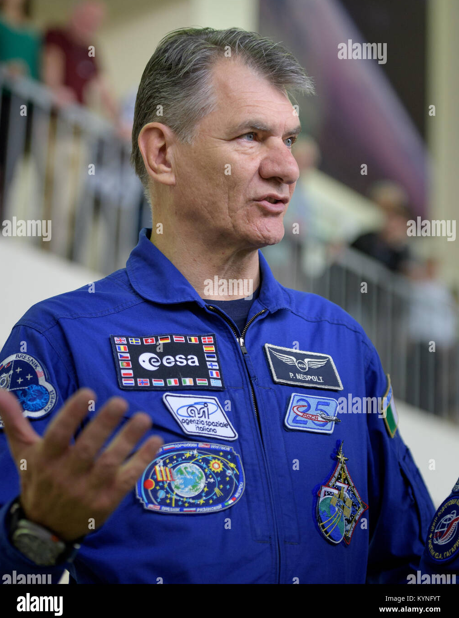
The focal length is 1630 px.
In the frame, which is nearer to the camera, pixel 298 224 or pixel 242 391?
pixel 242 391

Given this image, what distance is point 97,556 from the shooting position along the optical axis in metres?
2.62

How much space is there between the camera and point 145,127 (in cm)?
355

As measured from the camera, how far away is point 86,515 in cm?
213

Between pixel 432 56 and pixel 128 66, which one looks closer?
pixel 128 66

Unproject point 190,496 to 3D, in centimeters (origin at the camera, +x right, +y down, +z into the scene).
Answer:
(-7, 31, 272)

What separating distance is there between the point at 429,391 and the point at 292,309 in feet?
28.8

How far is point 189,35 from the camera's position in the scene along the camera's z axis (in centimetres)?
356

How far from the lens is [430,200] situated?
59.0 feet

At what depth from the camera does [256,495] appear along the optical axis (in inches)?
109

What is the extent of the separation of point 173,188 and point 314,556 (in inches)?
38.5

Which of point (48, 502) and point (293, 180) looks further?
point (293, 180)

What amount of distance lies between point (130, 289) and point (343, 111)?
12.4 metres

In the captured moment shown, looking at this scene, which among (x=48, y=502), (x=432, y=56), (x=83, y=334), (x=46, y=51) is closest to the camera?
(x=48, y=502)

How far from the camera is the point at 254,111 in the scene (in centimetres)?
323

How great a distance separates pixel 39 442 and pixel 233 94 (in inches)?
54.5

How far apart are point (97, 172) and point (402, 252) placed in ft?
12.4

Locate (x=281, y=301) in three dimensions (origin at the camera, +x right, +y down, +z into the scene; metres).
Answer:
(0.11, -0.01, 3.30)

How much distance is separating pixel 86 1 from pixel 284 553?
802cm

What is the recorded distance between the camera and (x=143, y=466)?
2.08 m

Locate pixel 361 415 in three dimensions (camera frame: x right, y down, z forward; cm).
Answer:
(26, 21, 320)

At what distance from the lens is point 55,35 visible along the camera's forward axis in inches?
351

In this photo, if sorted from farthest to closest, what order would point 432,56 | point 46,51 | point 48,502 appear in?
point 432,56
point 46,51
point 48,502
